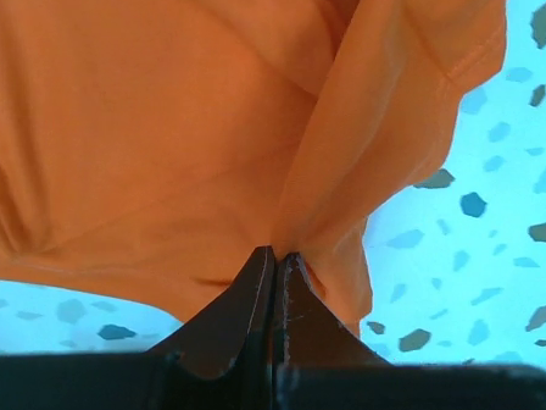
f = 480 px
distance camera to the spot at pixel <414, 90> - 7.3 in
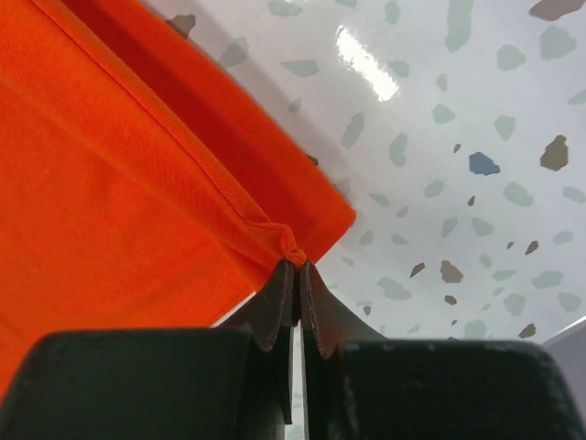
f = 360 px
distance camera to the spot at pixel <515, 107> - 7.2 in
